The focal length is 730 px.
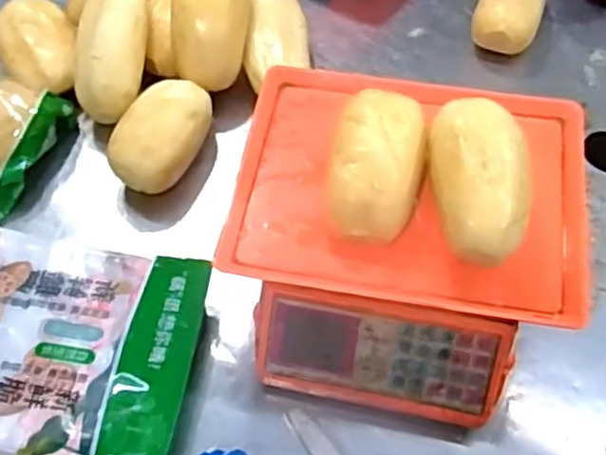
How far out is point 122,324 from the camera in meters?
0.671

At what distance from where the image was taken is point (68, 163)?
2.711 feet

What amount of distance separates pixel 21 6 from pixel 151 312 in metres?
0.438

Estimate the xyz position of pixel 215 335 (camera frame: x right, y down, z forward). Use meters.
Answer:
(-0.086, 0.106, 0.711)

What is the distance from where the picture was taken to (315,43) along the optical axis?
93.6 centimetres

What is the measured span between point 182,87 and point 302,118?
0.175m

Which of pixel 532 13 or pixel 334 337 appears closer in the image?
pixel 334 337

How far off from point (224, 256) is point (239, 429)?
0.528ft

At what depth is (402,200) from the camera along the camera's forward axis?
0.594m

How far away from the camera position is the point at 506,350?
0.613 metres

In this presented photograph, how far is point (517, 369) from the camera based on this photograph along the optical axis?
705 millimetres

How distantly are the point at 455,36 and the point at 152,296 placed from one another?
0.515 m

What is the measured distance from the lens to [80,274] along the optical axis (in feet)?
2.286

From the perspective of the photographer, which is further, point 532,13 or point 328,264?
point 532,13

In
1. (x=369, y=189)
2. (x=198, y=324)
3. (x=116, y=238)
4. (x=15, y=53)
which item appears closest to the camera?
(x=369, y=189)

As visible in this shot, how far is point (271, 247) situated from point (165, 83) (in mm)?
289

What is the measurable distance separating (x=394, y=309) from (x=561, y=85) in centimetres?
44.6

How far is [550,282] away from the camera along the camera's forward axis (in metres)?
0.597

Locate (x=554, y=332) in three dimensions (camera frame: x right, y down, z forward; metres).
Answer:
(0.248, 0.104, 0.722)

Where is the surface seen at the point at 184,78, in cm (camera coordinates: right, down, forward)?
(-13.3, -16.7, 82.4)

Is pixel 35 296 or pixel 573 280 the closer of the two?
pixel 573 280

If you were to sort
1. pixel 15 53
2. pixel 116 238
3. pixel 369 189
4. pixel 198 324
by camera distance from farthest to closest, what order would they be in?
1. pixel 15 53
2. pixel 116 238
3. pixel 198 324
4. pixel 369 189

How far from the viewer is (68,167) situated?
824mm
